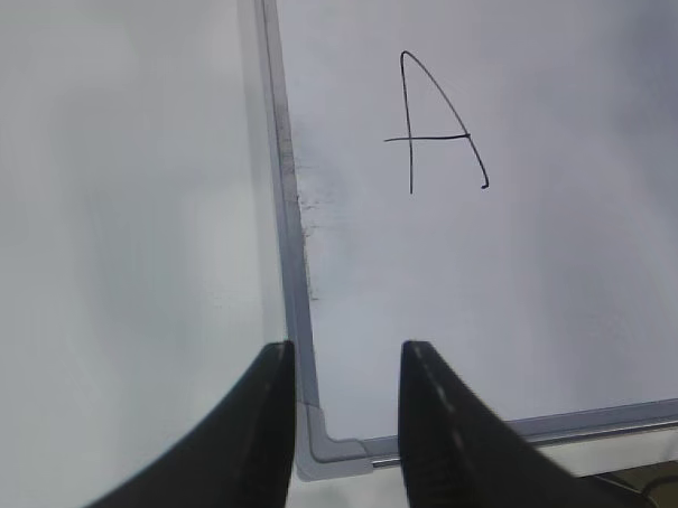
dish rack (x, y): not in frame
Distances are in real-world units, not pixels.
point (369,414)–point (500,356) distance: 3.8 inches
